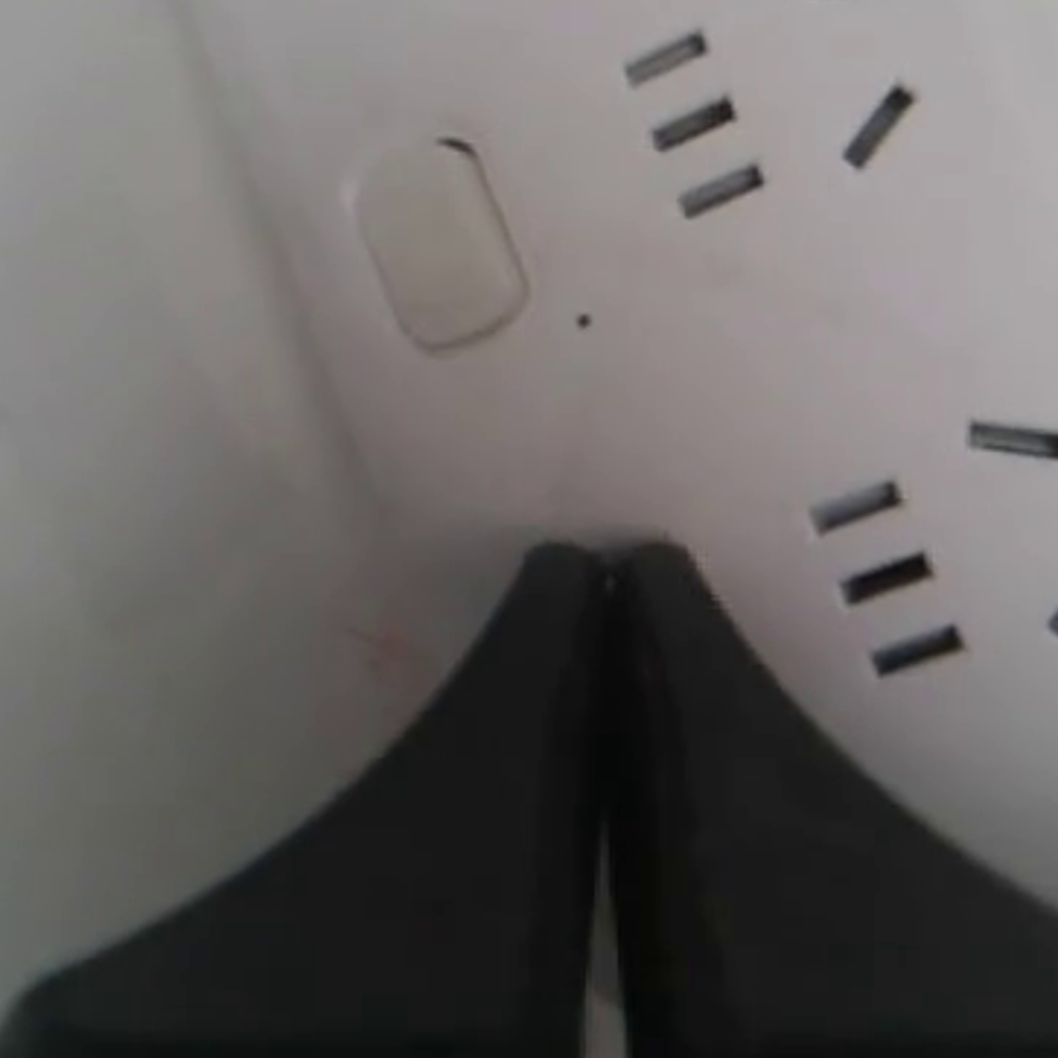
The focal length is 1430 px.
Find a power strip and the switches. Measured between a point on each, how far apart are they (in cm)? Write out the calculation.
Power strip: pixel (829, 298), depth ≈ 13.0 cm
Switches: pixel (441, 243), depth ≈ 13.7 cm
Offset in the image plane ≈ 3.6 cm
Depth offset = 13.7 − 13.0 = 0.7 cm
Straight-line distance = √(offset in the image plane² + depth offset²) = √(3.6² + 0.7²) = 3.7 cm
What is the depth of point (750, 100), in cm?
13.2
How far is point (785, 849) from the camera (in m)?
0.072
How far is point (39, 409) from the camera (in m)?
0.159
